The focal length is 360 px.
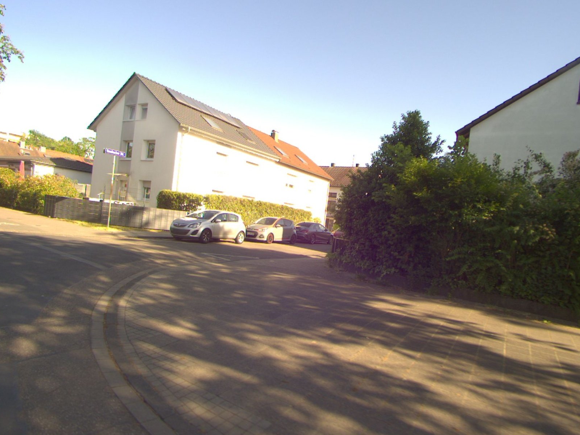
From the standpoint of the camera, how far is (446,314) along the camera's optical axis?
21.1ft

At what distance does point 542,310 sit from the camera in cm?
694

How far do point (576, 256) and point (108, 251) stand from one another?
1108cm

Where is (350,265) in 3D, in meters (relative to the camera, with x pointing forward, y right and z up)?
(10.36, 1.77, -1.36)

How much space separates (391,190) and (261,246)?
10410 mm

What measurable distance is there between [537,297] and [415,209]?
2.97m

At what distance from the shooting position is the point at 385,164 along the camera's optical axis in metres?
9.50

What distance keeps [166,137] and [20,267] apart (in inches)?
757

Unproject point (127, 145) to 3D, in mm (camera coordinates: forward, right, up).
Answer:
(27561, -12228, 5188)

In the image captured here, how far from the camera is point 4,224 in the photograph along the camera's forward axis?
13505 mm

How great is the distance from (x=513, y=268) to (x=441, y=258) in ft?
4.67

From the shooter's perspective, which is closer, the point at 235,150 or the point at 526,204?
the point at 526,204

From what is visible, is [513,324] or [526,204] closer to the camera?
[513,324]

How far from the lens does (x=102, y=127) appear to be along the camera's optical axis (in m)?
29.1

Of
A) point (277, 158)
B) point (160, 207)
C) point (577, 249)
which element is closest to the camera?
point (577, 249)

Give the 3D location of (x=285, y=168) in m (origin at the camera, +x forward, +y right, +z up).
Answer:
(34.28, -0.44, 4.54)

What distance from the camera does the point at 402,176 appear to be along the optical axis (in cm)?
807

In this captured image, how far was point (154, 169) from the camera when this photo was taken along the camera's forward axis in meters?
25.1

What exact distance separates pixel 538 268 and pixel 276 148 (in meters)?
30.9

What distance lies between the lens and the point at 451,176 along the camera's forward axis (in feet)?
25.2

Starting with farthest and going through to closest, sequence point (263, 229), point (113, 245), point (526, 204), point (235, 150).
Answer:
point (235, 150) → point (263, 229) → point (113, 245) → point (526, 204)

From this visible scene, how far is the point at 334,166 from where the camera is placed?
56.4 meters

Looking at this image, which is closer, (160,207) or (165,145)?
(160,207)
